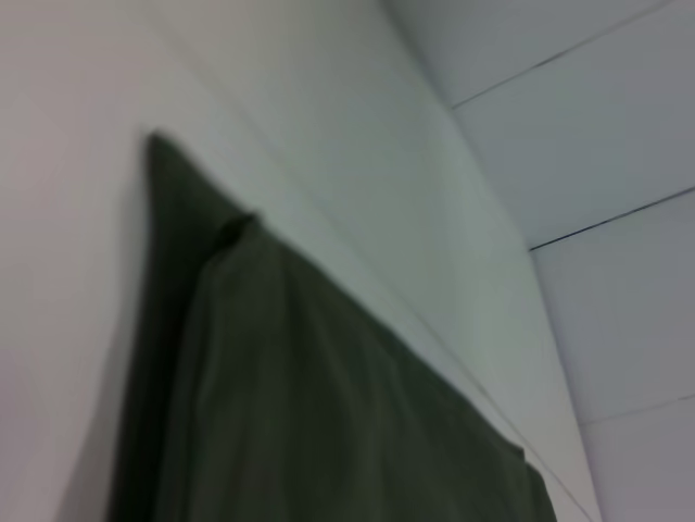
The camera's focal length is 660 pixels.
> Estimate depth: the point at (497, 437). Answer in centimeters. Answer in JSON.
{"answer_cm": 63.0}
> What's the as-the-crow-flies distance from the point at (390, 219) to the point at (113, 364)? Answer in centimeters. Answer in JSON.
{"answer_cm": 35.8}
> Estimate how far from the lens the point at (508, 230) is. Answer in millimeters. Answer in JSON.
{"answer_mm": 1109}
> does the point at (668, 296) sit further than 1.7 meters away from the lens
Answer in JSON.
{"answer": false}
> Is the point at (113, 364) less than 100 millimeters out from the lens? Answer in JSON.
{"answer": false}
